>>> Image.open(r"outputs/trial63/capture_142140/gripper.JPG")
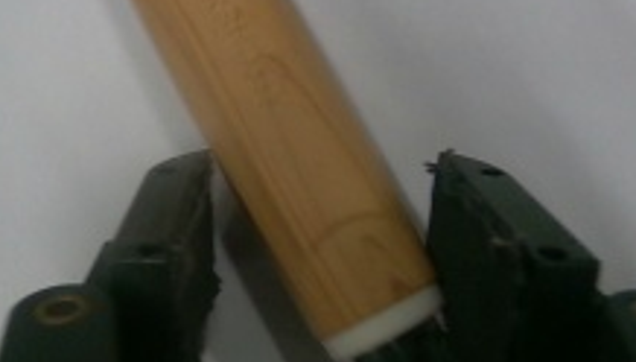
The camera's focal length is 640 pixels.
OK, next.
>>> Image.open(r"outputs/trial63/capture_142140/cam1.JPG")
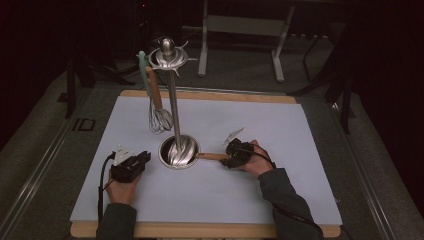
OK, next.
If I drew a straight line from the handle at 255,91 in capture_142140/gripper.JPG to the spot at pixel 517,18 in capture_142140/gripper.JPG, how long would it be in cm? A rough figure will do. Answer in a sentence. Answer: As the crow flies, the handle at 255,91 in capture_142140/gripper.JPG to the spot at pixel 517,18 in capture_142140/gripper.JPG is 6 cm.
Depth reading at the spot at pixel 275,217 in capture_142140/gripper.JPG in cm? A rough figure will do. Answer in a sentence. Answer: The camera is separated from the spot at pixel 275,217 in capture_142140/gripper.JPG by 9 cm.
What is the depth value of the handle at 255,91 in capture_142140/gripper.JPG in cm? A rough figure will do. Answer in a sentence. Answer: The handle at 255,91 in capture_142140/gripper.JPG is at a depth of 10 cm.
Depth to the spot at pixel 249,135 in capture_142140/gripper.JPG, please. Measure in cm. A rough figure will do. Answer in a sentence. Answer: The estimated depth of the spot at pixel 249,135 in capture_142140/gripper.JPG from the camera is 9 cm.
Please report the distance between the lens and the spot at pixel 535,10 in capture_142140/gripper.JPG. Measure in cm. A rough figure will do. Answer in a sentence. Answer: The estimated depth of the spot at pixel 535,10 in capture_142140/gripper.JPG from the camera is 13 cm.
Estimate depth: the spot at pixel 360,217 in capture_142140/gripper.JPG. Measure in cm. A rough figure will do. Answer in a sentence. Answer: The spot at pixel 360,217 in capture_142140/gripper.JPG appears at a camera distance of 9 cm.
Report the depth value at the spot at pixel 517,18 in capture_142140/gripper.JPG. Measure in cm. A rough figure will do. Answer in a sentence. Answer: By my estimate, the spot at pixel 517,18 in capture_142140/gripper.JPG is 13 cm from the camera.
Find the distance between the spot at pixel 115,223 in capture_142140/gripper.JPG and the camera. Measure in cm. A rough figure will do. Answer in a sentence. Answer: By my estimate, the spot at pixel 115,223 in capture_142140/gripper.JPG is 11 cm from the camera.
